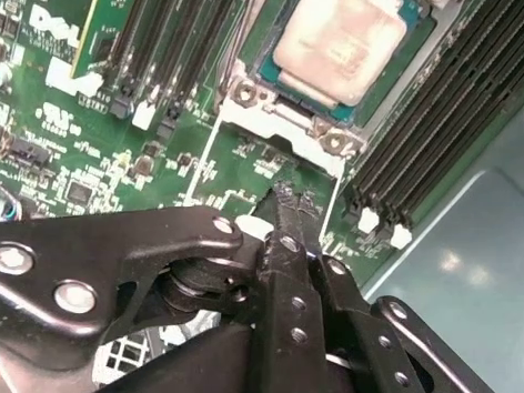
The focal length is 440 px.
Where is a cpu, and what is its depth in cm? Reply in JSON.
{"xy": [345, 37], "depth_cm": 17.3}
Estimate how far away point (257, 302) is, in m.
0.10
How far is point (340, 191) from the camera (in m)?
0.22
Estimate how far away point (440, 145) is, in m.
0.21
